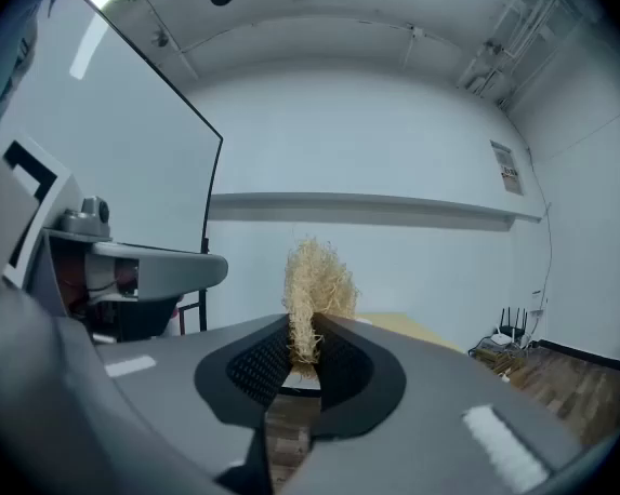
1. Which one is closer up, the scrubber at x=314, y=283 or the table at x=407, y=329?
It's the scrubber.
